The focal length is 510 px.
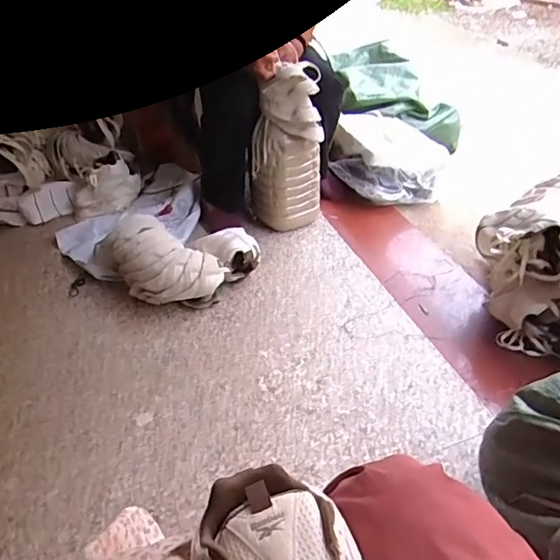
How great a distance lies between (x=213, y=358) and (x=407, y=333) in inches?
17.45

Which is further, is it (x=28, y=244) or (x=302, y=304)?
(x=28, y=244)

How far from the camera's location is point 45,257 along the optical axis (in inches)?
58.48

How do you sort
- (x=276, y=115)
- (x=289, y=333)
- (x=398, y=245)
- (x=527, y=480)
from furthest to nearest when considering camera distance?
(x=398, y=245)
(x=276, y=115)
(x=289, y=333)
(x=527, y=480)

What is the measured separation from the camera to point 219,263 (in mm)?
1225

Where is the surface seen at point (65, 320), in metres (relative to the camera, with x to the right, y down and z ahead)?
(-0.529, 0.099, 1.247)

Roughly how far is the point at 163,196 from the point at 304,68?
61.5 cm

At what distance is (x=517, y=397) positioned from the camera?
2.408 feet

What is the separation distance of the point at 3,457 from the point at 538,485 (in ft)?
2.991

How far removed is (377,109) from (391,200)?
455 millimetres

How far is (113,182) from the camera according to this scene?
5.271 feet

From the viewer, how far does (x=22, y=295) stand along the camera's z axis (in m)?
1.349

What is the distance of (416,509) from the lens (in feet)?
1.249

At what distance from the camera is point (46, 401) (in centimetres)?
105.5

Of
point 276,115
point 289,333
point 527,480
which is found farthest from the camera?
point 276,115

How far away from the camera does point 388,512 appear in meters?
0.385

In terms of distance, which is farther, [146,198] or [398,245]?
[146,198]

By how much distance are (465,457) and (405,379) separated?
19.7cm

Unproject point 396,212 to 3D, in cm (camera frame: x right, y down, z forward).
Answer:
(36.1, -20.8, 156.5)

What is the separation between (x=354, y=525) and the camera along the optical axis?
399 millimetres

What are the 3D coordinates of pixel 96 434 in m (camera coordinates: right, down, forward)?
(-0.357, 0.301, 0.983)

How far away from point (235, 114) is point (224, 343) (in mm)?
656

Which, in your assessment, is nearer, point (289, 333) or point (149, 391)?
point (149, 391)
